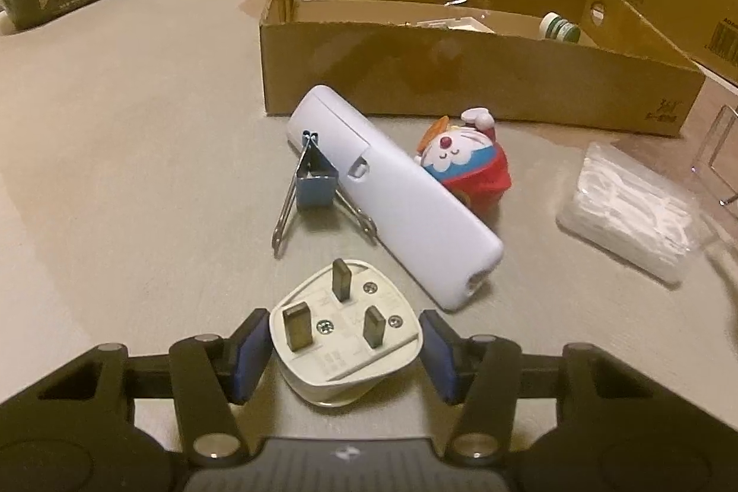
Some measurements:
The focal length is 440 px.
Input: Given the long white remote-like case and the white three-pin plug, return the one closer to the camera.
Output: white three-pin plug
Input: Estimate the camera's range to the grey cloth. I need it in cm. Digits only.
Output: 22.9
Input: What distance separates the blue binder clip from the camera? I need it in cm. Digits only.
Output: 20.3
Input: i need the depth for the red-and-blue cartoon figurine
I need it in cm. Digits only.
Output: 19.8
Input: What is the distance between the blue binder clip at x=316, y=189 and the red-and-blue cartoon figurine at x=469, y=159, measured point to point? I need it in cm. Digits only.
Output: 7.2
